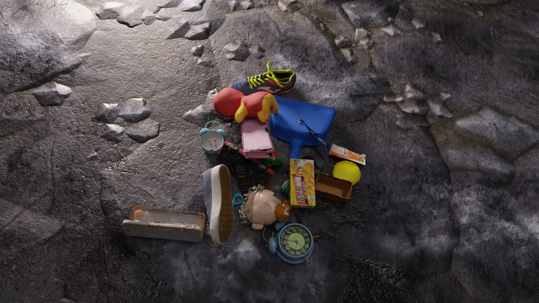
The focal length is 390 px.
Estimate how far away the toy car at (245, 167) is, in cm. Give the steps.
Edge pixels: (220, 148), (266, 188)
Real size across the view ≈ 18.9 cm
Size in the image = √((266 − 220)² + (188 − 148)²) = 61 px
Depth = focal length × real size / size in the image = 390 × 18.9 / 61 = 120.8 cm
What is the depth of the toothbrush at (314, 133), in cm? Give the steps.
Edge pixels: (298, 120), (328, 147)
Real size across the view ≈ 13.1 cm
Size in the image = √((328 − 298)² + (147 − 120)²) = 40 px
Depth = focal length × real size / size in the image = 390 × 13.1 / 40 = 127.7 cm
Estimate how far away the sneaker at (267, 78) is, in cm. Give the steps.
Edge pixels: (230, 84), (295, 83)
Real size across the view ≈ 22.9 cm
Size in the image = √((295 − 230)² + (84 − 83)²) = 65 px
Depth = focal length × real size / size in the image = 390 × 22.9 / 65 = 137.4 cm
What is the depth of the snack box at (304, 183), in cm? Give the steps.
Edge pixels: (302, 159), (302, 207)
Real size across the view ≈ 14.7 cm
Size in the image = 207 − 159 = 48 px
Depth = focal length × real size / size in the image = 390 × 14.7 / 48 = 119.4 cm
